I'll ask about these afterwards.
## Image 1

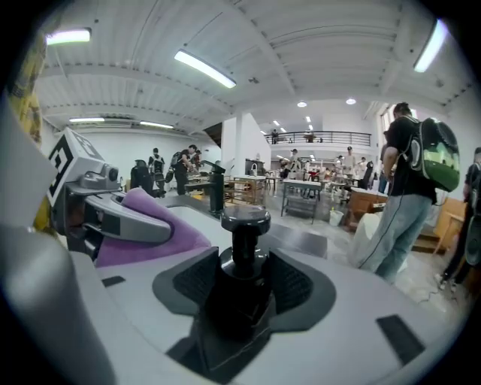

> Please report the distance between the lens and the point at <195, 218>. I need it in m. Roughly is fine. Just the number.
0.4
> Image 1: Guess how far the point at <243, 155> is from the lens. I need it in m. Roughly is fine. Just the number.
3.2
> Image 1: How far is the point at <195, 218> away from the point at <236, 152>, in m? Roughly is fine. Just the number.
3.1
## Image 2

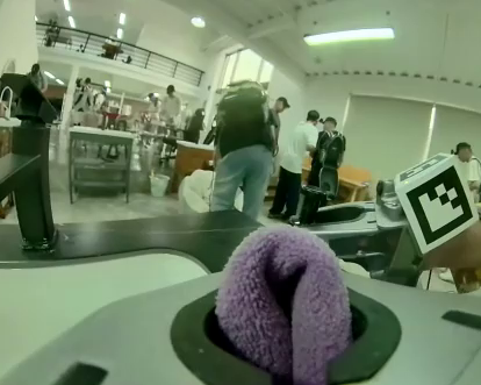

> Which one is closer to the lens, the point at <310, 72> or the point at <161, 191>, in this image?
point at <161, 191>
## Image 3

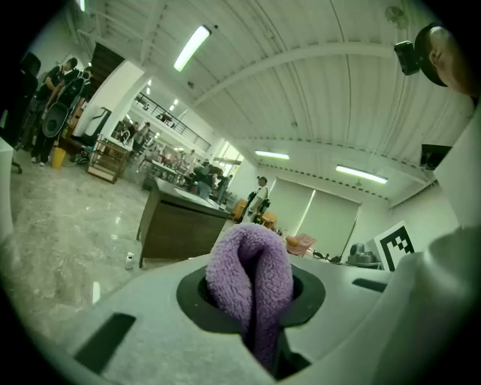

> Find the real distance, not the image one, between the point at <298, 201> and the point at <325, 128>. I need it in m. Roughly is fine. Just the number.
3.0
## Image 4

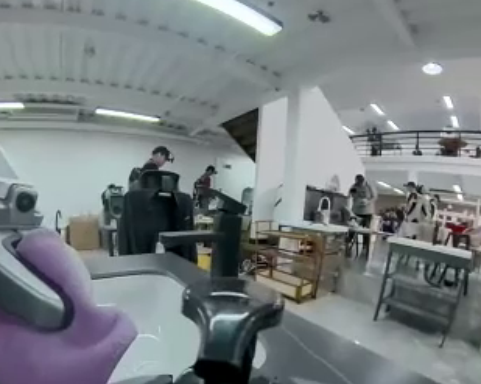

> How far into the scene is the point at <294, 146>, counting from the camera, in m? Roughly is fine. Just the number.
3.2
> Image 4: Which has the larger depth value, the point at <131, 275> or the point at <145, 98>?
point at <145, 98>
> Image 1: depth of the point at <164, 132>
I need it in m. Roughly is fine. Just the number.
4.0
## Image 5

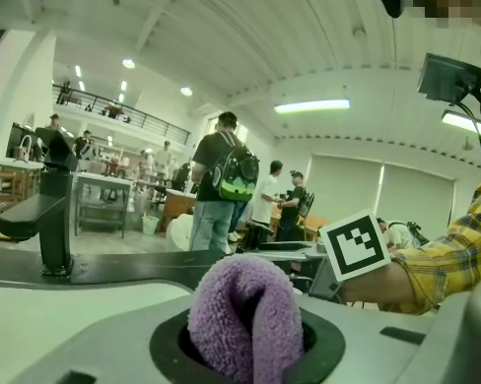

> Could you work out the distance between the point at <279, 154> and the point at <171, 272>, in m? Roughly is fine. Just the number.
4.4
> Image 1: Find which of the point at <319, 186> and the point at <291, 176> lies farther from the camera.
point at <291, 176>
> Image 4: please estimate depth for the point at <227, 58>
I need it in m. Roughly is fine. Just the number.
3.1
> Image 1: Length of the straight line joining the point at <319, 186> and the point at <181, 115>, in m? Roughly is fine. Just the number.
4.8
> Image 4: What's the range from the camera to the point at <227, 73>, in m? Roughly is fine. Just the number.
3.6
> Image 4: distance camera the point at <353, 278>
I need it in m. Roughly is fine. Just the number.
2.5
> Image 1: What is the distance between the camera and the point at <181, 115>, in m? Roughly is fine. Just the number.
3.3
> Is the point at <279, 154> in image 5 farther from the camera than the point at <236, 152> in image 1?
Yes
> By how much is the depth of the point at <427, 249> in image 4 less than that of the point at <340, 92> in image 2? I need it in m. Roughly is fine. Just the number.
1.4
